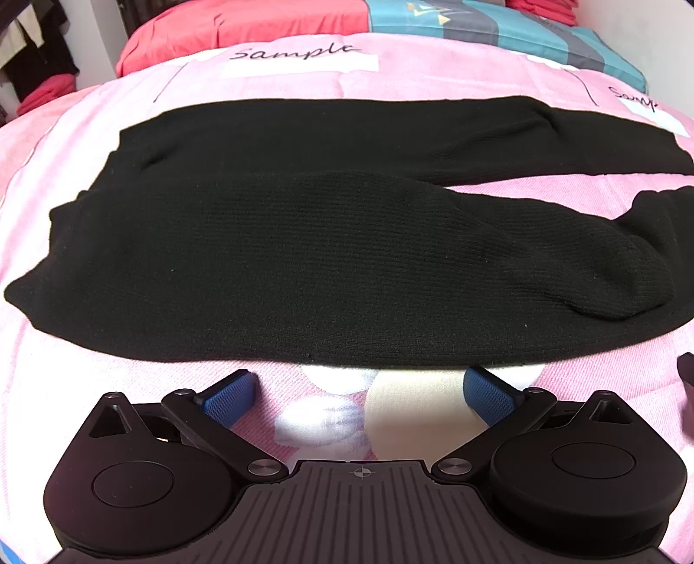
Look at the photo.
For the log: distance between the spot at pixel [348, 179] and the spot at pixel [572, 425]? Answer in inches.
Estimated: 6 inches.
how far away is the spot at pixel [505, 336] from the spot at pixel [317, 406]
Answer in inches.
They're about 4 inches apart.
What's the z-distance of the spot at pixel [348, 179] from the camera? Answer in inches.
Around 7 inches.
Report the depth value at the spot at pixel [319, 126]. Answer in inches.
The spot at pixel [319, 126] sits about 10 inches away.
What's the depth of the spot at pixel [161, 127] in this frame? Answer in inches.
Approximately 10 inches.
how far the spot at pixel [534, 369] from the spot at pixel [161, 127]
Answer in inches.
Best guess: 15 inches.
closer one? the spot at pixel [572, 425] / the spot at pixel [505, 336]
The spot at pixel [572, 425] is closer.
Estimate the camera's range to the spot at pixel [534, 369]. Answer in inches.
The depth is 6 inches.
